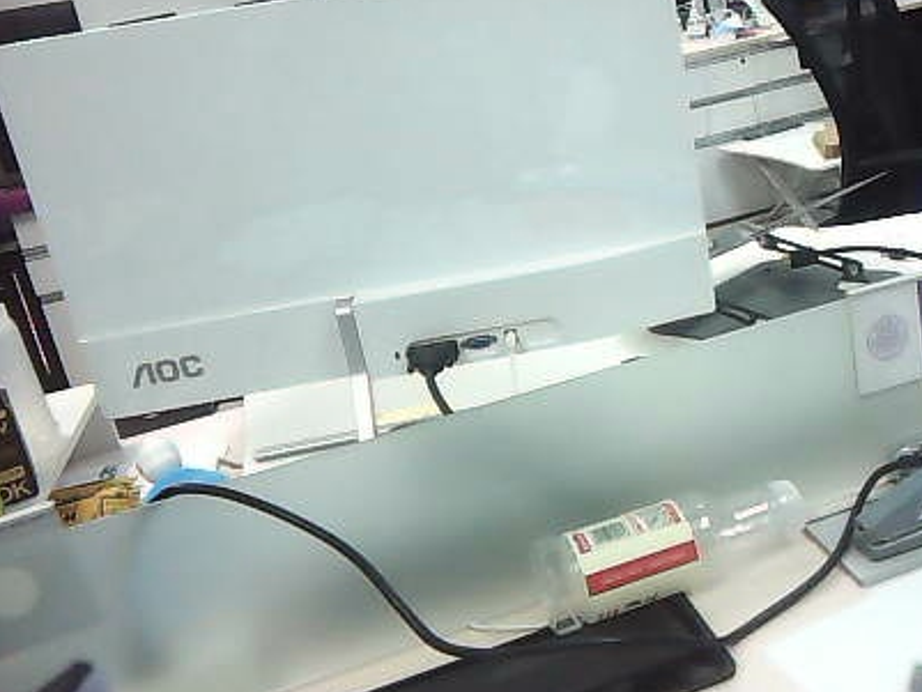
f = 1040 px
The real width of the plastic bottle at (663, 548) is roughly 6.5 cm.
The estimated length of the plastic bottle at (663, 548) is 20.2 cm.
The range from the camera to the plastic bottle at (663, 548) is 72.6 cm.
